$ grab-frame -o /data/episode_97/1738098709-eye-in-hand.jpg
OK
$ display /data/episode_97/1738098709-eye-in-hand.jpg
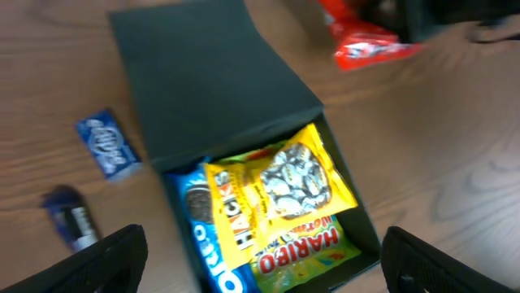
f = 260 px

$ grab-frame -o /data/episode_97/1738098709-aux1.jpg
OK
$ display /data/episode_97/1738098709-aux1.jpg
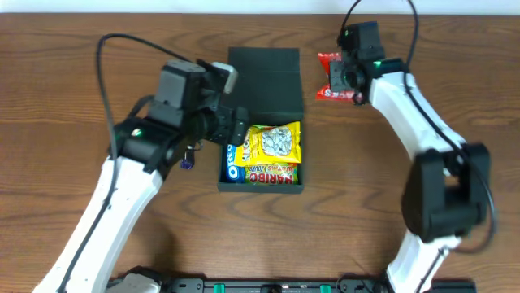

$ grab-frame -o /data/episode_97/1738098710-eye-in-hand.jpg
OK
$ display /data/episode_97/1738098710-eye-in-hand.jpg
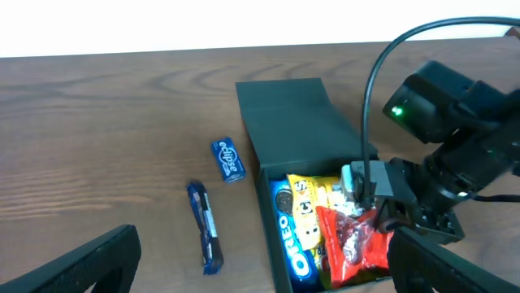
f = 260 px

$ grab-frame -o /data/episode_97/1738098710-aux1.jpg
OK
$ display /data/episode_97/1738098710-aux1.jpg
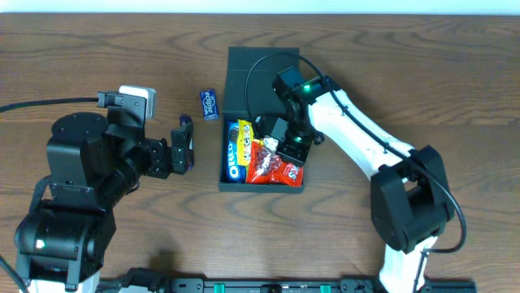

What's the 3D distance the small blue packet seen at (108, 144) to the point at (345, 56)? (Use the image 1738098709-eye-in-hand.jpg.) Approximately 0.292 meters
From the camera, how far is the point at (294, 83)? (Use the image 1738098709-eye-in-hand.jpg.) Approximately 0.332 meters
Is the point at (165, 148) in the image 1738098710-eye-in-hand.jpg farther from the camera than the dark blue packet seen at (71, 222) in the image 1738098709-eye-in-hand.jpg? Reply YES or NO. YES
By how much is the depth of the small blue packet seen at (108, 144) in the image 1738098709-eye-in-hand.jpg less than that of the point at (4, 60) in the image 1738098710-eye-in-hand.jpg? 0.231 meters
